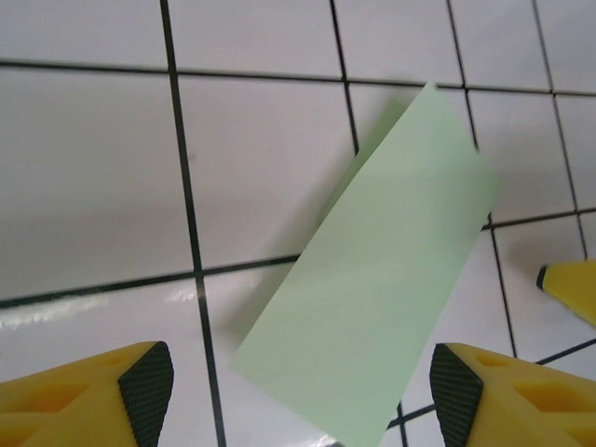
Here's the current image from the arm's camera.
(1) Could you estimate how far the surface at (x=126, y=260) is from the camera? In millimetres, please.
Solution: about 164 mm
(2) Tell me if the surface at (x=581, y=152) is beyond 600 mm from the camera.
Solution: no
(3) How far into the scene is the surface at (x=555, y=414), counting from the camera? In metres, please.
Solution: about 0.059 m
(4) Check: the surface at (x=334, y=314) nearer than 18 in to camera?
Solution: yes
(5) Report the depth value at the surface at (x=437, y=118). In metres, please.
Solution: about 0.247 m
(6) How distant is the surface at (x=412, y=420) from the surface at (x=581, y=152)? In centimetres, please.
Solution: about 26.3 cm
